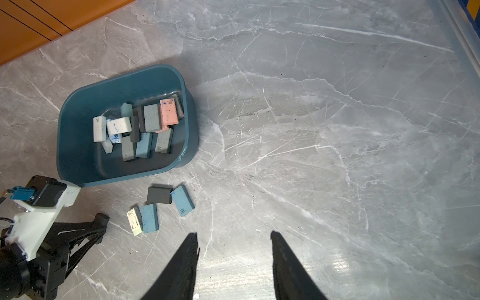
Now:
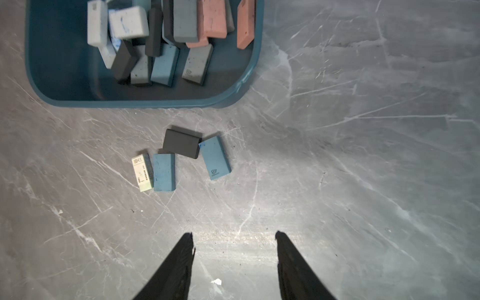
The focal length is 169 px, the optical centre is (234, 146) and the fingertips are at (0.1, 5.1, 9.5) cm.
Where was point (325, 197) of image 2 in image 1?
[257, 213]
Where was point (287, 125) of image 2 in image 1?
[225, 169]
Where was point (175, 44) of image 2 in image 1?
[149, 132]
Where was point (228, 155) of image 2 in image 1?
[191, 197]
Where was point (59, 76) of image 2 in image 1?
[76, 168]
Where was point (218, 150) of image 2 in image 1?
[184, 195]
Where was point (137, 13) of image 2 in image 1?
[123, 121]
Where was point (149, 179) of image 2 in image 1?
[139, 225]
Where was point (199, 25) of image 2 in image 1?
[161, 121]
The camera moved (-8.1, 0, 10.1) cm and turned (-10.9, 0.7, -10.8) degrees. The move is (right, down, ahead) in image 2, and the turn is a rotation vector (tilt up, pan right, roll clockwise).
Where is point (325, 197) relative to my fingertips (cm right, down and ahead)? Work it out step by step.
In image 1: (257, 213)
Lens distortion: small
Corrected for the turn = (257, 213) rotated by (10.9, -0.7, 10.8) degrees = (244, 181)
Disparity in x = 244 − 325 = -81 px
Pixels from centre = 244 − 234 = 10 px
Depth = (focal length × move right − pixels from centre × move ahead) ÷ disparity = (169 × (-8.1) − 10 × 10.1) ÷ (-81) = (-1368.9 − 101) ÷ (-81) = -1469.9 ÷ (-81) = 18.1 cm
Right of the camera ≈ 9.8 cm
Down from the camera ≈ 5.1 cm
Offset = (right, down, depth) − fingertips = (9.8, 5.1, 18.1) − (0.1, 5.1, 9.5) = (9.7, 0.0, 8.6) cm
Is that point where the fingertips would close? no
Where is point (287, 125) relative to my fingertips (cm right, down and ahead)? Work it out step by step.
In image 1: (225, 169)
Lens distortion: small
Corrected for the turn = (225, 169) rotated by (10.9, -0.7, 10.8) degrees = (222, 135)
Disparity in x = 222 − 287 = -65 px
Pixels from centre = 222 − 234 = -12 px
Depth = (focal length × move right − pixels from centre × move ahead) ÷ disparity = (169 × (-8.1) − (-12) × 10.1) ÷ (-65) = (-1368.9 − (-121.2)) ÷ (-65) = -1247.7 ÷ (-65) = 19.2 cm
Right of the camera = (x − centre x) × depth ÷ focal length = (287 − 234) × 19.2 ÷ 169 = 6.0 cm
Down from the camera = (y − centre y) × depth ÷ focal length = (125 − 146) × 19.2 ÷ 169 = -2.4 cm
Offset = (right, down, depth) − fingertips = (6.0, -2.4, 19.2) − (0.1, 5.1, 9.5) = (5.9, -7.5, 9.7) cm
Is that point where the fingertips would close? no
